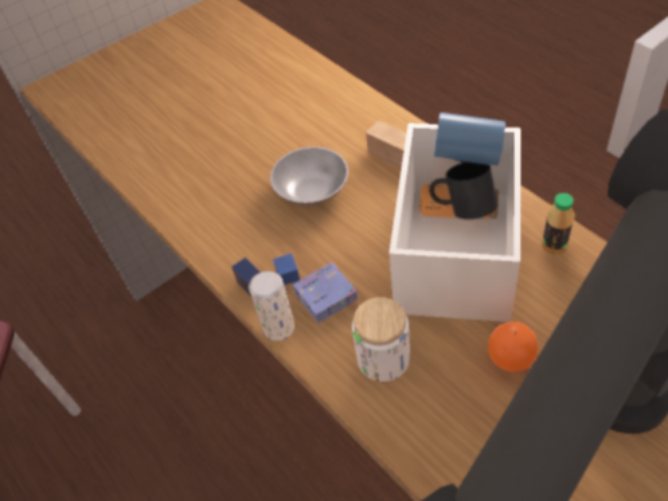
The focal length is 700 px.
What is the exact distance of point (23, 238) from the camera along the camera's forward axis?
8.654ft

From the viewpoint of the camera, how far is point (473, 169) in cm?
124.4

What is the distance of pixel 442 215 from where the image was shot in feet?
4.289

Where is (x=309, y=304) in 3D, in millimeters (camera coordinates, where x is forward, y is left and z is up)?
(1211, 40, -92)

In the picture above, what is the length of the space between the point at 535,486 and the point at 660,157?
1.030ft

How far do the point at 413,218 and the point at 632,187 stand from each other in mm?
708

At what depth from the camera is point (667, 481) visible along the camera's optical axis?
0.981 meters

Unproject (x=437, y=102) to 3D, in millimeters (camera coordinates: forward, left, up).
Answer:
(2878, -431, 615)

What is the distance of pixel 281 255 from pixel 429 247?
27.6 cm

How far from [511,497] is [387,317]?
51.6 centimetres

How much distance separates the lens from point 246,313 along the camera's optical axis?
1.248 metres

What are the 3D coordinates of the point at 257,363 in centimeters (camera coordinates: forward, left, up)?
(220.2, 23.3, -34.7)

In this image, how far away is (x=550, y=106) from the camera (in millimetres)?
2794

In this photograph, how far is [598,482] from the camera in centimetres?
99.2

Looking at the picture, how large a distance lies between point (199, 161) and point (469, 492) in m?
1.076

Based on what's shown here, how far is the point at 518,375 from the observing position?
111.2 cm

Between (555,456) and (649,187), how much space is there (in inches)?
10.28

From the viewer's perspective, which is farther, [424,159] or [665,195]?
[424,159]

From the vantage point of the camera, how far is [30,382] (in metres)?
2.254
